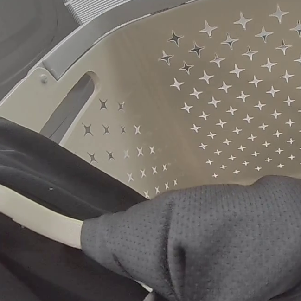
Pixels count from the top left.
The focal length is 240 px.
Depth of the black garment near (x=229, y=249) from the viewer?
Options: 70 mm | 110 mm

70 mm

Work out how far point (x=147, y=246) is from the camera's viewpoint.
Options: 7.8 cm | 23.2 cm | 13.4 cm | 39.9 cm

7.8 cm

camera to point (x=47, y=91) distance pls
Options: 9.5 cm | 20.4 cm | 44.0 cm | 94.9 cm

20.4 cm

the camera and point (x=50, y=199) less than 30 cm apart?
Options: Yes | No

Yes

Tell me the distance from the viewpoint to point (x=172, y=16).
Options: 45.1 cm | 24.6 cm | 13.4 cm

24.6 cm

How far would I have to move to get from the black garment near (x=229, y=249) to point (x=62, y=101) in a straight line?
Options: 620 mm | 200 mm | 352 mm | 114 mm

200 mm

